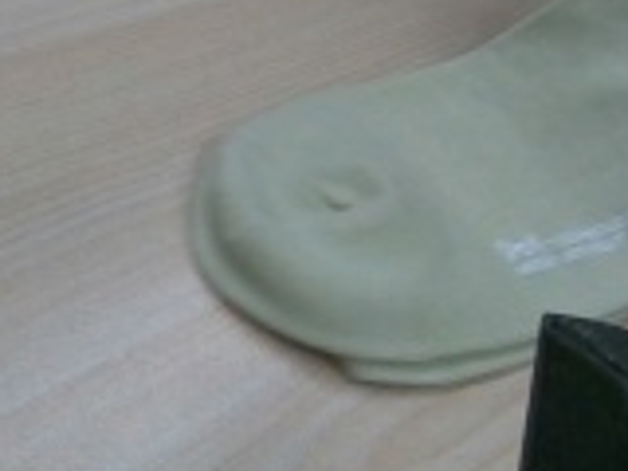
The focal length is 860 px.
- Depth to point (9,304), please. Give it in centimetres.
- 15.1 cm
- Tell me if point (217,331) is farther away than point (80,402).
- yes
- How far away does point (276,418) sit from the point where this was shot in centimetres?
- 15.8 cm
